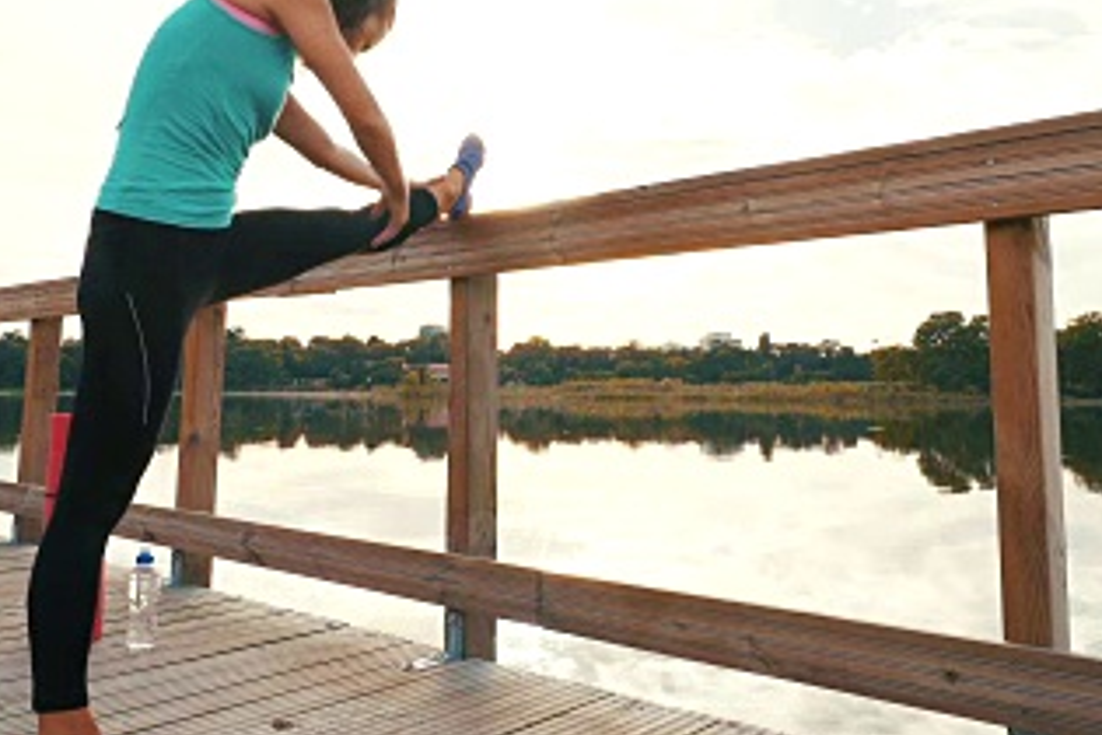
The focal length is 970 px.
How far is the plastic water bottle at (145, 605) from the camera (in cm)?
307.6
